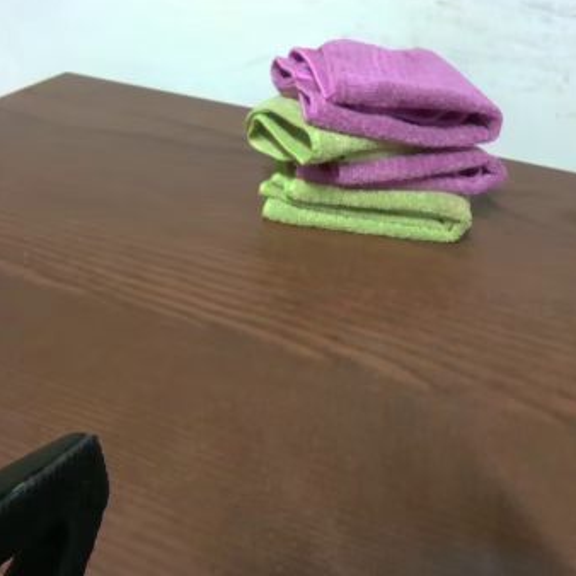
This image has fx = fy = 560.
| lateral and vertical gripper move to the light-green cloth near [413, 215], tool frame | 44 millimetres right, 78 millimetres down |
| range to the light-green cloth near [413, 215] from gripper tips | 344 millimetres |
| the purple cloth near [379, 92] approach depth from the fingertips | 310 millimetres |
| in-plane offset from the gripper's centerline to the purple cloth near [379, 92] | 15 millimetres right, 16 millimetres up |
